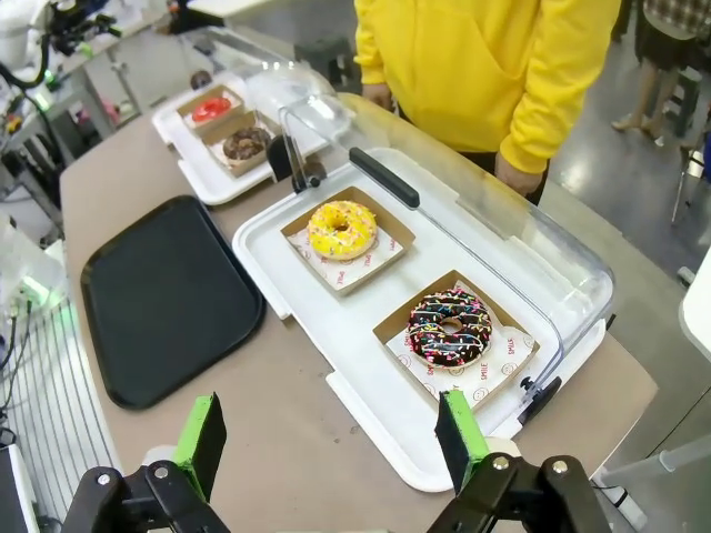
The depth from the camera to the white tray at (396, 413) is 0.416 m.
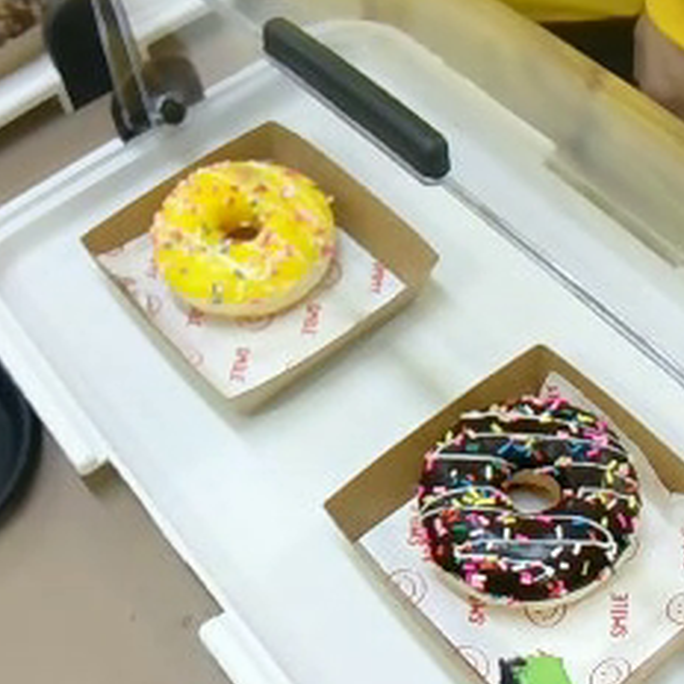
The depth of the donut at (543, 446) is 0.432 m.
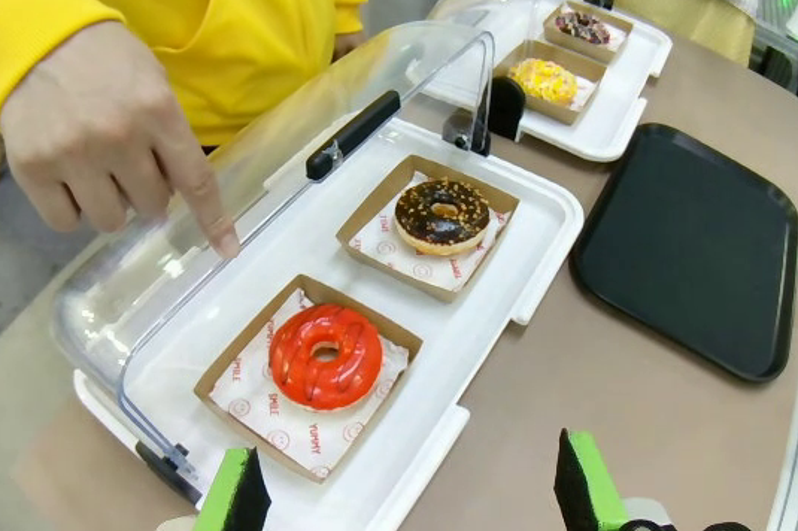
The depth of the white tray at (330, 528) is 0.375 m.
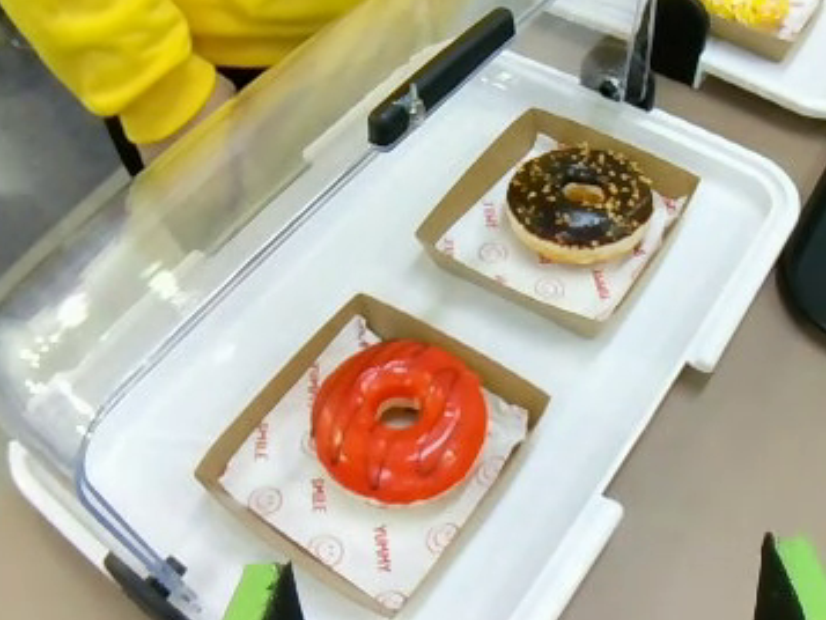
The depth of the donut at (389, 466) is 0.405 m.
